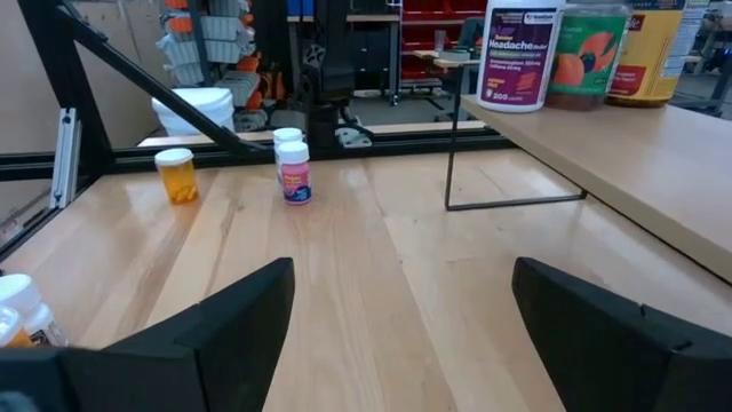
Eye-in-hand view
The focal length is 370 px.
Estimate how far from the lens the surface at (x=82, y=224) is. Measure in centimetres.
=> The depth is 46 cm.
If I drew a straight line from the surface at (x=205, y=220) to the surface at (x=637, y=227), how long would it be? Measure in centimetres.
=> I get 53 cm.
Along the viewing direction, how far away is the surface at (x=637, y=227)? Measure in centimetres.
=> Depth: 44 cm.
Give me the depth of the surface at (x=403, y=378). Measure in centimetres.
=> Roughly 26 cm from the viewpoint.
